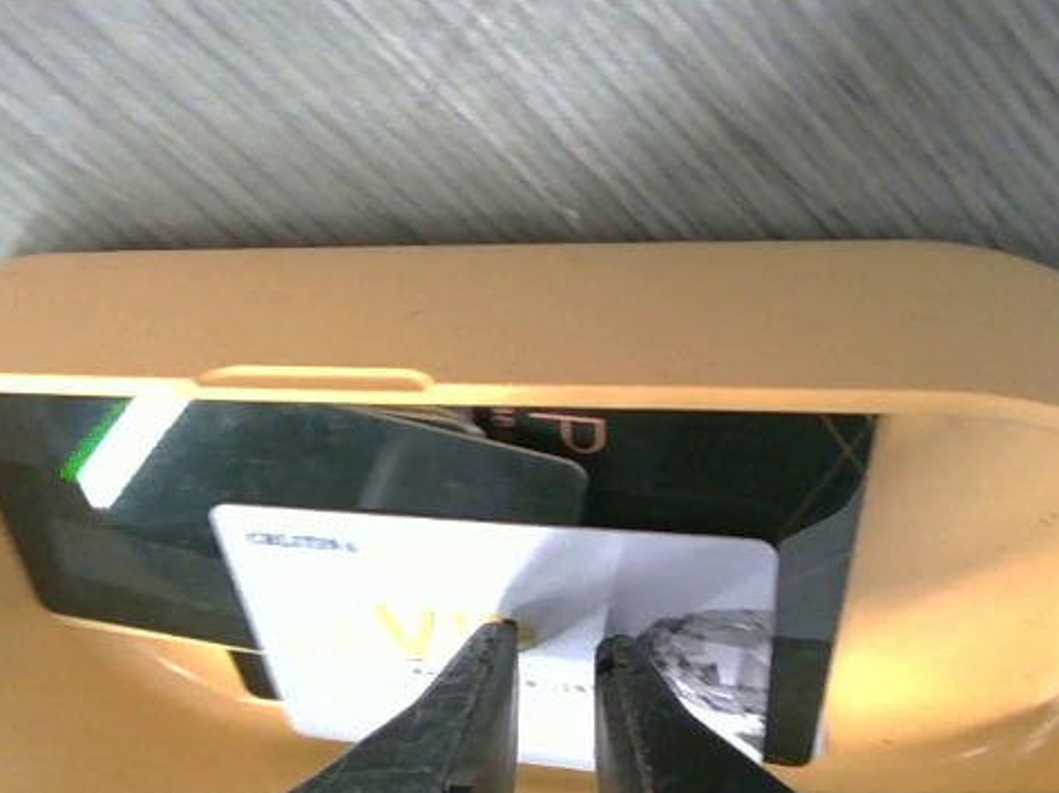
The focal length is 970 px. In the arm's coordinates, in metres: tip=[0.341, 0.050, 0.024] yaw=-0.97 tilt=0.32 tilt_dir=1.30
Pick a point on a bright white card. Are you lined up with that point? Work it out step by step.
Bright white card: at (369, 588)
Where the gripper would land: (553, 647)
Error right in the picture: about -0.029 m
Error up in the picture: about 0.008 m
Picture right, in the arm's axes = (cos(yaw), sin(yaw)) = (cos(-0.97), sin(-0.97)) = (0.565, -0.825)
Picture up, in the arm's axes = (-sin(yaw), cos(yaw)) = (0.825, 0.565)
Move = error right * picture right + error up * picture up = -0.029 * (0.565, -0.825) + 0.008 * (0.825, 0.565) = (-0.010, 0.028) m
Goal = tip + move = (0.341, 0.050) + (-0.010, 0.028) = (0.331, 0.078) m
Distance to move = sqrt((-0.010)^2 + 0.028^2) = 0.030 m
Lined up (within 0.02 m)? 0.030 >= 0.02, so no
